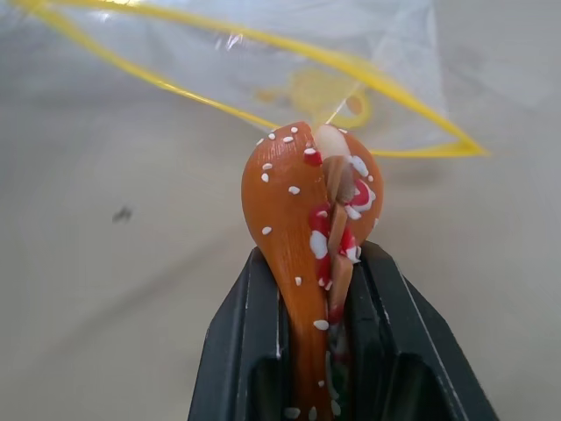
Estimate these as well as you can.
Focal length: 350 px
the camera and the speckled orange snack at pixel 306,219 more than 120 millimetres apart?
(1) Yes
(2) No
2
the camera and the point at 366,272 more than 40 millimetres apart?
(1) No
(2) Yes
2
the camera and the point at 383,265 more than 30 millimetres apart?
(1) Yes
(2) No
1
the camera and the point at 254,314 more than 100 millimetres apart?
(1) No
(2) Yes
1
